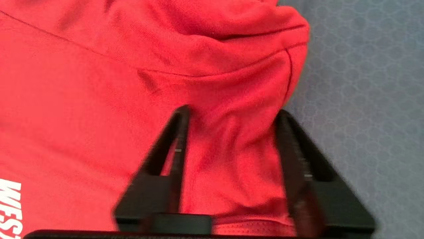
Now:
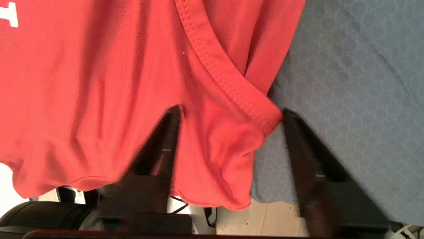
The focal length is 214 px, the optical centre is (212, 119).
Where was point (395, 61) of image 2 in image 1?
out of view
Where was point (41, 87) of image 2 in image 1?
out of view
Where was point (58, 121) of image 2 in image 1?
out of view
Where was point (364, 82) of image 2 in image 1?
out of view
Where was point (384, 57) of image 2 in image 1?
out of view
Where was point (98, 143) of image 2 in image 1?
out of view
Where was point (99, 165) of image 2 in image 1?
out of view
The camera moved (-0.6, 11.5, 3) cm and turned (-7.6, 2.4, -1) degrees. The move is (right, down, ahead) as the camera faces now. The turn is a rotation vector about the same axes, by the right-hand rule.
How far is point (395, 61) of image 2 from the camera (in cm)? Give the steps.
In image 1: out of view, so can't triangulate
Depth ≈ 12.6 cm
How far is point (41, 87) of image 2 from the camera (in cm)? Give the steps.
In image 1: out of view, so can't triangulate
Depth ≈ 14.8 cm
